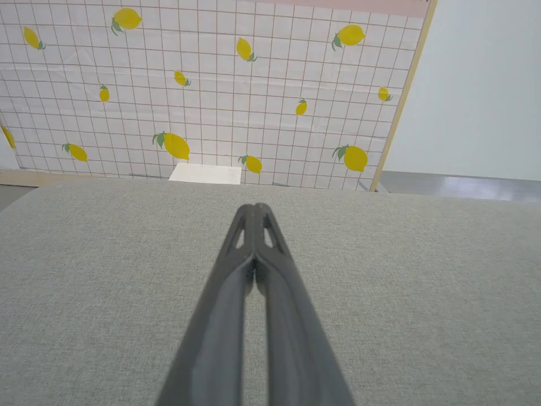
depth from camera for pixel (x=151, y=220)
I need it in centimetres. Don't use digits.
thirty-three centimetres
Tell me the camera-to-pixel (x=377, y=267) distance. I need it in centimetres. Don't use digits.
twenty-nine centimetres
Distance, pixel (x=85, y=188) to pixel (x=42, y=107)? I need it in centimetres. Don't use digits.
sixty-six centimetres
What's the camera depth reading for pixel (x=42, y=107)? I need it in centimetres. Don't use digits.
seventy-eight centimetres
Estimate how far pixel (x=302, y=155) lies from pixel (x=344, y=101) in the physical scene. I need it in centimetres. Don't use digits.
twenty-one centimetres
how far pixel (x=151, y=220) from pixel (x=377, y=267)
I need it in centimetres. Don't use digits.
twenty-six centimetres
